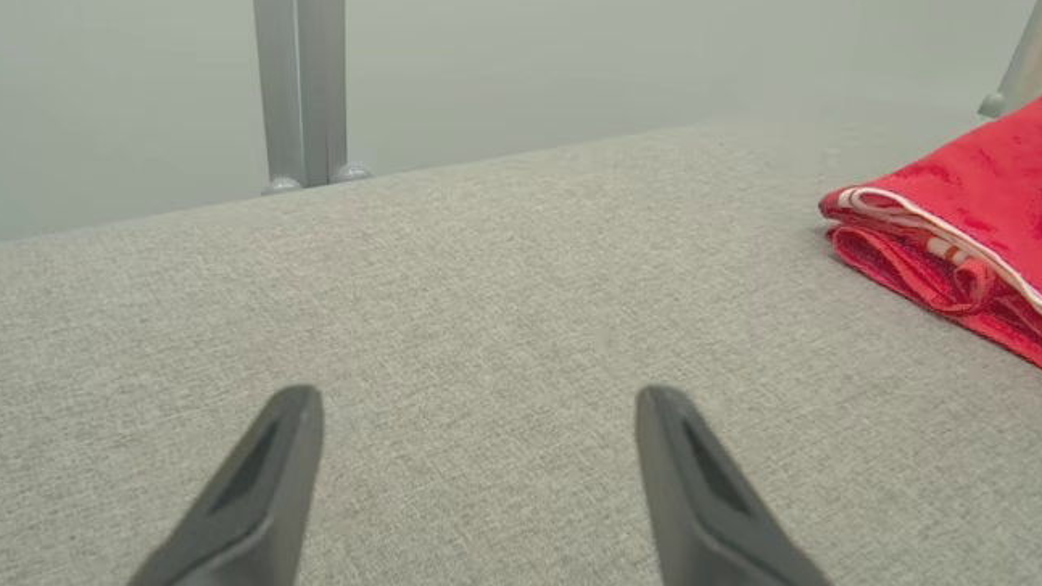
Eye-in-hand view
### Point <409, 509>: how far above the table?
Relative to the table, the height of point <409, 509> is 0.0cm.

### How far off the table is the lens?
The lens's height over the table is 15.5cm.

